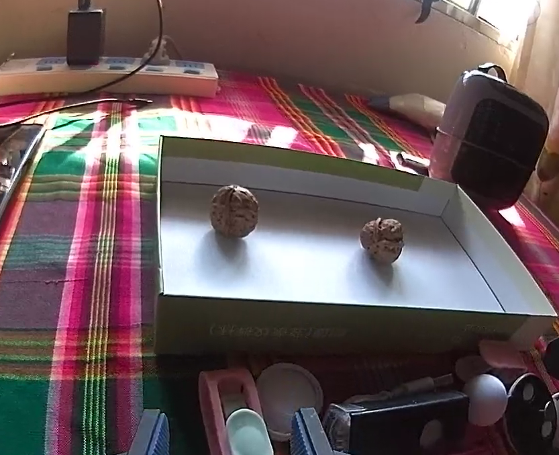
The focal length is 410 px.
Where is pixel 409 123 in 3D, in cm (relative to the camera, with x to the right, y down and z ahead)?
(19.7, -16.4, 59.8)

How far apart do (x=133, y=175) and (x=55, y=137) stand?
0.097m

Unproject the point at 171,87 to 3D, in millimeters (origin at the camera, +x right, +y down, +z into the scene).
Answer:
(-112, -157, 427)

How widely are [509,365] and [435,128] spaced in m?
0.451

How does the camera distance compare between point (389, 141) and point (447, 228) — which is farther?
point (389, 141)

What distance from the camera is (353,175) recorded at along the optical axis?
30.4 centimetres

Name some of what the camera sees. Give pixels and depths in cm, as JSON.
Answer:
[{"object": "mint insert", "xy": [236, 443], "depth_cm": 12.1}, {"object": "shallow open box", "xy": [337, 322], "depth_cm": 17.1}, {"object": "power strip", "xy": [105, 76], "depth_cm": 39.9}, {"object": "white ball", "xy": [488, 398], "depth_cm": 17.1}, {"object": "white cap", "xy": [289, 392], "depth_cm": 14.9}, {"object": "black block", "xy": [403, 429], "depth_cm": 14.0}]

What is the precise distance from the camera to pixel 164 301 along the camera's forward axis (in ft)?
0.472

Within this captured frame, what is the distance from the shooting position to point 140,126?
0.345 metres

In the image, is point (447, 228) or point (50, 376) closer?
point (50, 376)

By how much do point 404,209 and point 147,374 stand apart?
0.249 metres

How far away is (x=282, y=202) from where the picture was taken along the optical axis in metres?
0.287

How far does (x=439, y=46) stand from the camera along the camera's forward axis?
0.648m

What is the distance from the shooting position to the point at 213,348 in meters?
0.164

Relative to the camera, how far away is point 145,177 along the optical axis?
0.275 m

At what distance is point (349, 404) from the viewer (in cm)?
15.0

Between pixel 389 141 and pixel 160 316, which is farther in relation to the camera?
pixel 389 141

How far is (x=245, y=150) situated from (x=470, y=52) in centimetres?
61.2
